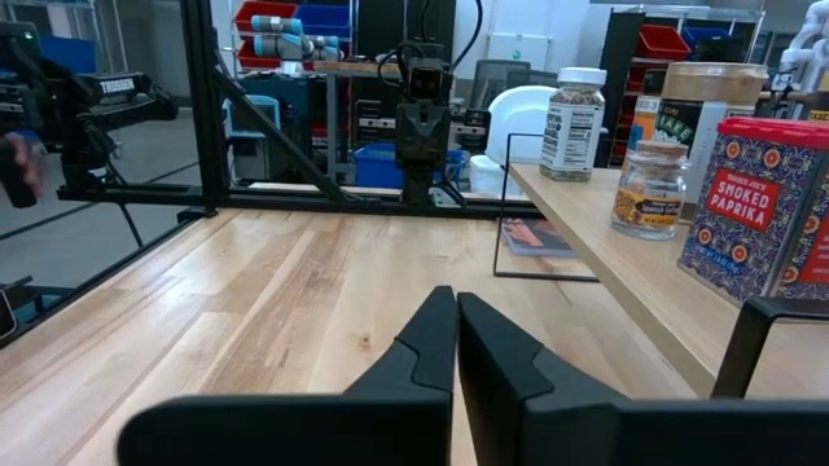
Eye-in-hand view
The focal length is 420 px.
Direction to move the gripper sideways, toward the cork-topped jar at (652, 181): right.
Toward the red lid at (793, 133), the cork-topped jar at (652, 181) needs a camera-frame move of 4 millimetres to the right, 7 millimetres up and 95 millimetres back.
